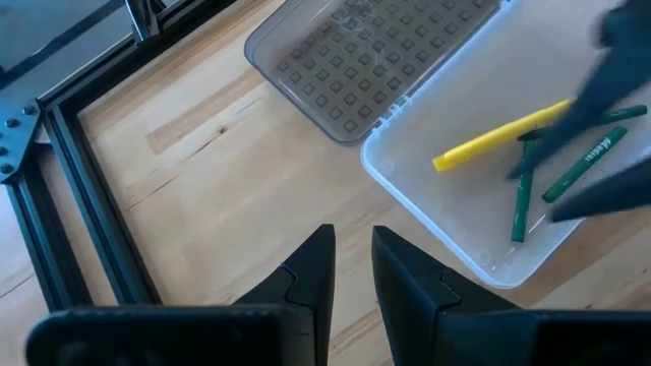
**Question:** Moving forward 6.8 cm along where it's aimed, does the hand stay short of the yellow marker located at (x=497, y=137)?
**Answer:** yes

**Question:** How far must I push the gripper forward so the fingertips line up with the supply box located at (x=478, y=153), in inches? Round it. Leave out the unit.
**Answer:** 5

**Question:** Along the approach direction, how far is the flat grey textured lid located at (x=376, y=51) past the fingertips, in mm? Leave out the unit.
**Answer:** 206

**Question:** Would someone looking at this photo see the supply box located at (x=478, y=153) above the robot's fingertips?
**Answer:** yes

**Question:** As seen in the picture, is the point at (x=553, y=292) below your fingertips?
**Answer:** yes

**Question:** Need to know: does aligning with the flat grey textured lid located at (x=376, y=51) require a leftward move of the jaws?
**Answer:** no

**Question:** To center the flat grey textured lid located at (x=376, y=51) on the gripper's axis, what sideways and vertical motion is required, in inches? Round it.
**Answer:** 1 to the right / 3 up

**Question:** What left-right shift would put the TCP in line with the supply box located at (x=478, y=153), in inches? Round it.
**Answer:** 4 to the right

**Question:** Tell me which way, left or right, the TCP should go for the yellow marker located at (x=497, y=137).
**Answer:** right

